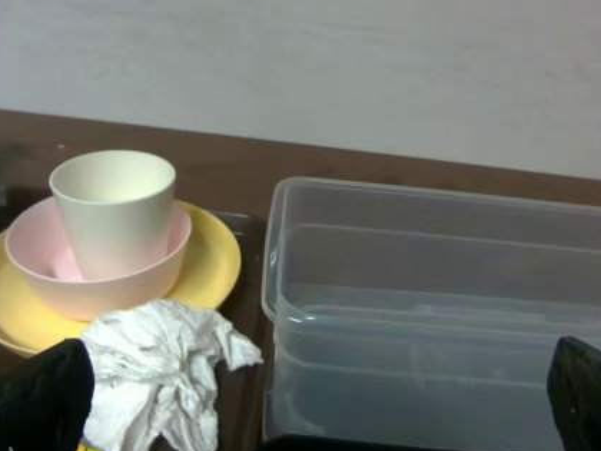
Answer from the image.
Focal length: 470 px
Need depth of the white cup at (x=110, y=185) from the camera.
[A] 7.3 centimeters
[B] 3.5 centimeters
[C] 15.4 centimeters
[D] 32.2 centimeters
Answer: [D] 32.2 centimeters
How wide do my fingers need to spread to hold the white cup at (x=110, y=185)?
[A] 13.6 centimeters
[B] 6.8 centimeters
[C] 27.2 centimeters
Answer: [B] 6.8 centimeters
